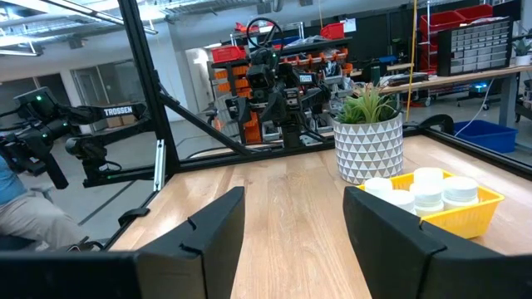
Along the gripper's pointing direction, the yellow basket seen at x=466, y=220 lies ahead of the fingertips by 6.8 inches.
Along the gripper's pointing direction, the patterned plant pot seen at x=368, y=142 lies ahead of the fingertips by 14.8 inches.
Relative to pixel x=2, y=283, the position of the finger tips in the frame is higher.
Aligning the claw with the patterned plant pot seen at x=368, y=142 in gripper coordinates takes 6.9 inches to the right and 4.1 inches down.
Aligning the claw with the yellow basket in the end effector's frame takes 8.9 inches to the right and 5.3 inches down.
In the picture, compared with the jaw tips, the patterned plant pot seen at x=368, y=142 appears higher.
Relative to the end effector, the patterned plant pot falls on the right.
